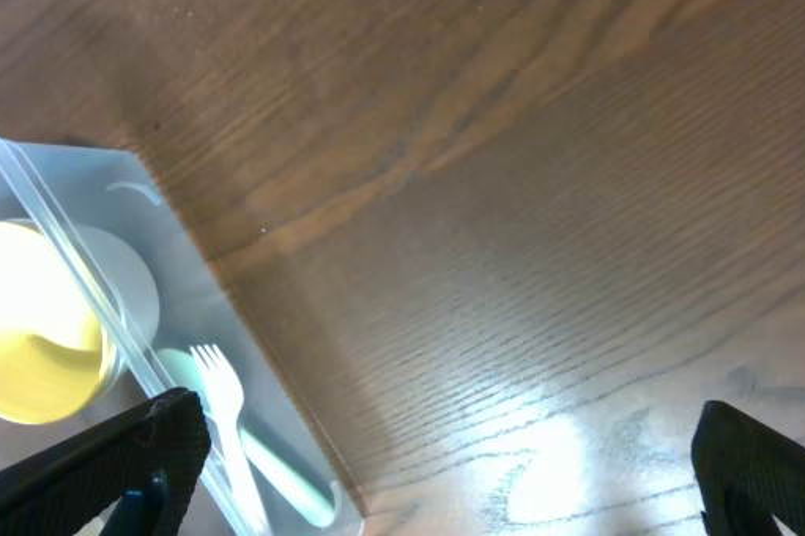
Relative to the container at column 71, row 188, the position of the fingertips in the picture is lower.
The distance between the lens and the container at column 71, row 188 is 30.9 cm.
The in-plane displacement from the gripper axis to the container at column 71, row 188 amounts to 22.8 cm left and 2.3 cm down.
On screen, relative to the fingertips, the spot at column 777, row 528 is lower.
